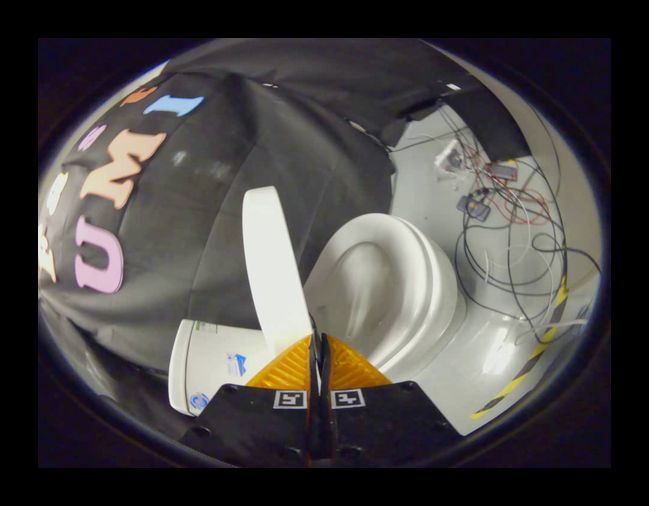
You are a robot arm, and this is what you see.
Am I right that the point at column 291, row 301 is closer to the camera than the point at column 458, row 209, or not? yes
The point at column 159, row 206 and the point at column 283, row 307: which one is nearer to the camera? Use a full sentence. Checking the point at column 159, row 206 against the point at column 283, row 307, the one with less depth is the point at column 283, row 307.
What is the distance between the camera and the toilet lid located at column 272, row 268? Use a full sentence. From where the picture was taken, the toilet lid located at column 272, row 268 is about 13.6cm away.
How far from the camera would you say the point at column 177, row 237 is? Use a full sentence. The range from the camera to the point at column 177, row 237 is 52.7cm.
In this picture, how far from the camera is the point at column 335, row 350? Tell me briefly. The point at column 335, row 350 sits 11.5cm from the camera.
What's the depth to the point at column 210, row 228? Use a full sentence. The distance from the camera to the point at column 210, row 228 is 58.2cm.
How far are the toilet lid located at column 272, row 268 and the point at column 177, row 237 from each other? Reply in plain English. Straight-line distance, the toilet lid located at column 272, row 268 to the point at column 177, row 237: 61.0cm.
